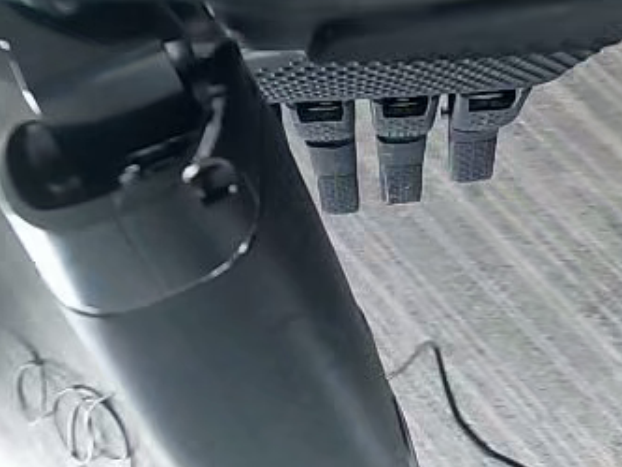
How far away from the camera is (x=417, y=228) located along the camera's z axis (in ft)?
2.148

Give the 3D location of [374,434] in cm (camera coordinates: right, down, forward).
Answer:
(0.9, 2.7, 7.5)

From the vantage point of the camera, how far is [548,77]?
84mm

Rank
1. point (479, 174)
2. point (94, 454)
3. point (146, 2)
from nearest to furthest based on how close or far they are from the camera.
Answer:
point (146, 2), point (479, 174), point (94, 454)

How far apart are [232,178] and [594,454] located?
2.165ft

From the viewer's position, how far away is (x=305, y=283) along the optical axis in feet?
0.214

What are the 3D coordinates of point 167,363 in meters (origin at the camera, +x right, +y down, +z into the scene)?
(-0.017, 0.015, 0.065)

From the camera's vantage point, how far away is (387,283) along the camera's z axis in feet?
2.254

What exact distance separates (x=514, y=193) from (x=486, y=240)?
0.059 m

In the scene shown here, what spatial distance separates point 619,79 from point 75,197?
0.587 metres

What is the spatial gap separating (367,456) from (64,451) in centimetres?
125.6

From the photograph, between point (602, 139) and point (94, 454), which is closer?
point (602, 139)

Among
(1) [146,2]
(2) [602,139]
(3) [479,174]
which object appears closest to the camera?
(1) [146,2]

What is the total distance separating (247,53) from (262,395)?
0.136 feet

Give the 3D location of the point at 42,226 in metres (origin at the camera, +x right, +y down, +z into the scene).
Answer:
(-0.027, -0.001, 0.057)

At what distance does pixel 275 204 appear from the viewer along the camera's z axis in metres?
0.062

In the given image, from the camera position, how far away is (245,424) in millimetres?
70

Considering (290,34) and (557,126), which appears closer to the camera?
(290,34)

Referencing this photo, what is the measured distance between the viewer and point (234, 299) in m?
0.062

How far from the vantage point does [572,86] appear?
1.808 ft

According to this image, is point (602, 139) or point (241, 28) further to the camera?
point (602, 139)

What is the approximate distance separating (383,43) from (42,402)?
128.8 centimetres

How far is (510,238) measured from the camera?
60.1cm
